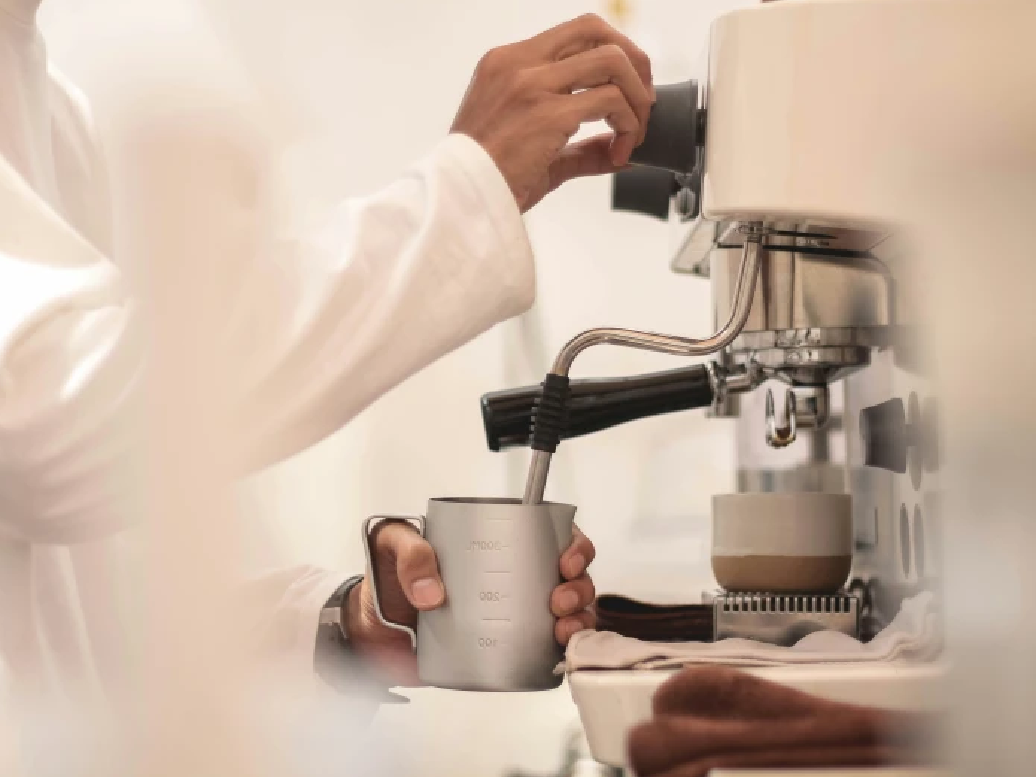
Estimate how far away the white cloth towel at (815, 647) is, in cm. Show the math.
Opposite edges: (570, 638), (941, 626)
Real size ≈ 18.8 cm
Size in pixels = sqrt((941 - 570)^2 + (638 - 626)^2) = 371 px
Focal length ≈ 3050 px
Distance from the camera = focal length * real size / size in pixels = 3050 * 18.8 / 371 = 154.6 cm
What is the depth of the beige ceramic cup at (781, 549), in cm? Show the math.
Opposite edges: (711, 542), (853, 542)
Real size ≈ 7.9 cm
Size in pixels = 853 - 711 = 142 px
Distance from the camera = focal length * real size / size in pixels = 3050 * 7.9 / 142 = 169.7 cm
